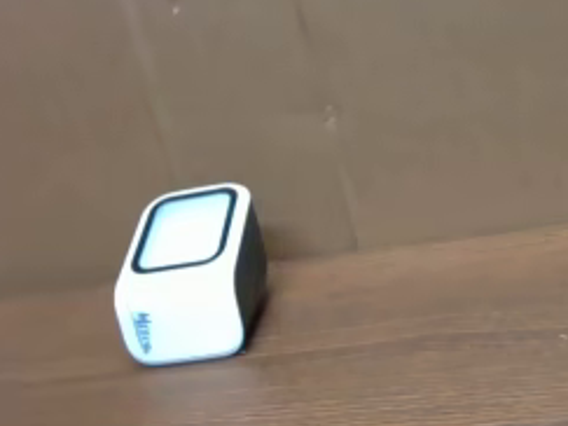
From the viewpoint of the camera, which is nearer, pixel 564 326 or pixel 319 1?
pixel 564 326

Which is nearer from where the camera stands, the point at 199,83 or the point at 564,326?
the point at 564,326

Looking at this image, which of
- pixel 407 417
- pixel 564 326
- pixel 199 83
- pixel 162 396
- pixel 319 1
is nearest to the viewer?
pixel 407 417

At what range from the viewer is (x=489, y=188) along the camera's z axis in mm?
617

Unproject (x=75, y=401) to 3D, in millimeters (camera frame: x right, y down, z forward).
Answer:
(-143, 133, 545)

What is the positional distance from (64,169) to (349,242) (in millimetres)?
270

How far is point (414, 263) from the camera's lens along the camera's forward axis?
2.012 feet

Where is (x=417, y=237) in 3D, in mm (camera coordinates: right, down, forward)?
(117, 22, 653)

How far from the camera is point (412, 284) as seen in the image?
22.74 inches

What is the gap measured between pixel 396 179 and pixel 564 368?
10.07 inches

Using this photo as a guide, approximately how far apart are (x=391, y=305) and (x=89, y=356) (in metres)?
0.238

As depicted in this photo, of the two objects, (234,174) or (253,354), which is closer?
(253,354)

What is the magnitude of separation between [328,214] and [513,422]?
0.311 metres

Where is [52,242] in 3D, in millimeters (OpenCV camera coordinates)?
(-219, 30, 767)

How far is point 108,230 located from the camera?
0.741 m

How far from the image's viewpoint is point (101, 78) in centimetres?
68.1

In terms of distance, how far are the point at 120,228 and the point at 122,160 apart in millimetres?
68

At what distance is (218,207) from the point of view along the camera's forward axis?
590mm

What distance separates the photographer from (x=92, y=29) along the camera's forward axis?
667mm

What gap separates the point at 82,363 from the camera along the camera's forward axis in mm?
599

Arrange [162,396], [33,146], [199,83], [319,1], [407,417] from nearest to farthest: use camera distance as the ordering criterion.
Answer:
1. [407,417]
2. [162,396]
3. [319,1]
4. [199,83]
5. [33,146]

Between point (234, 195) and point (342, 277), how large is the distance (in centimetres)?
11.1

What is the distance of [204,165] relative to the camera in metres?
0.685
